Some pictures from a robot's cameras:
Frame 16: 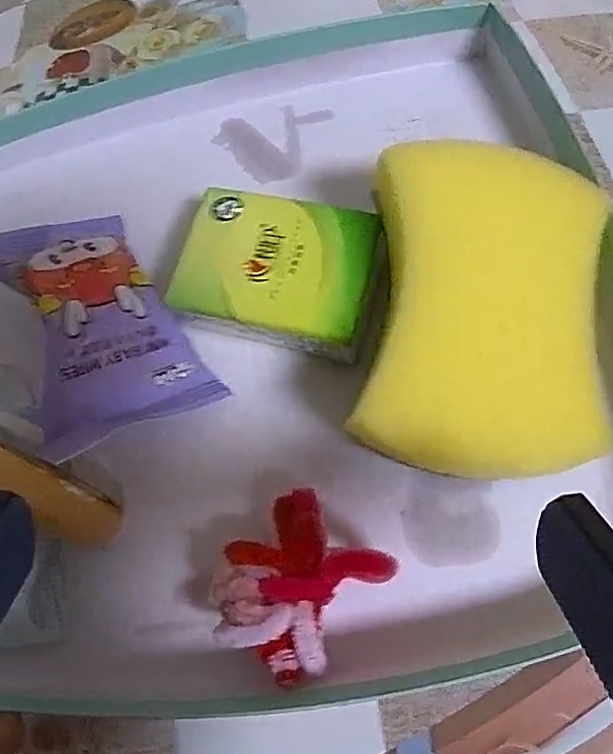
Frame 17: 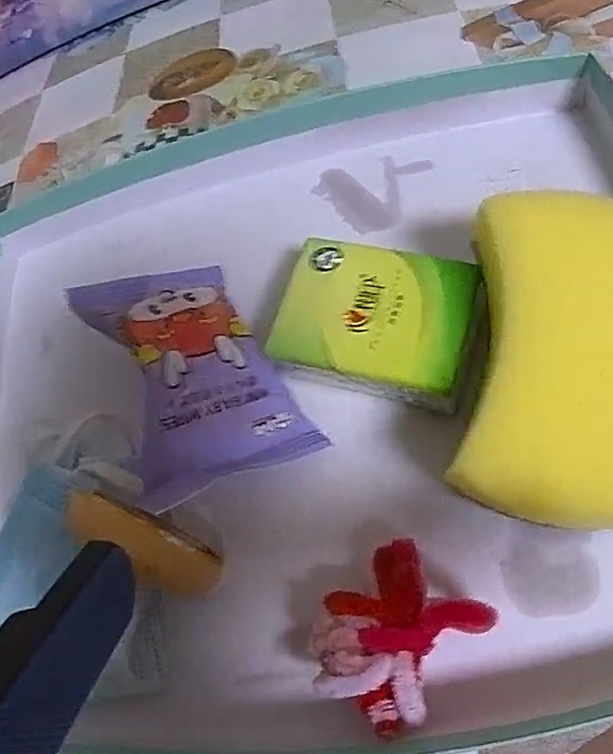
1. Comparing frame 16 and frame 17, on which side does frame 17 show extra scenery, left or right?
Left.
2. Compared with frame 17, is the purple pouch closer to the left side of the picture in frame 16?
Yes.
